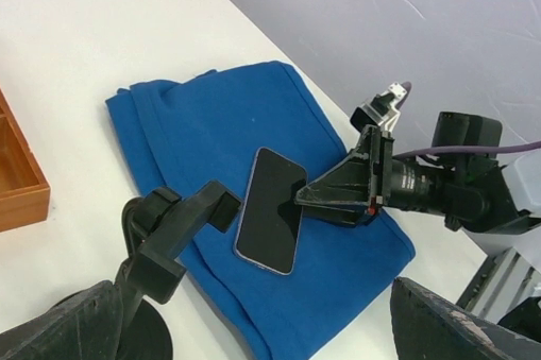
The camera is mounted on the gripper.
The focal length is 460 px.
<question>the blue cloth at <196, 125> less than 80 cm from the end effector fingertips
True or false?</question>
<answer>true</answer>
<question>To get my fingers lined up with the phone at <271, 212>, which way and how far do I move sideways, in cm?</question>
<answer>right 1.5</answer>
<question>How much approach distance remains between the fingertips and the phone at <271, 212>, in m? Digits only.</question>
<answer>0.261</answer>
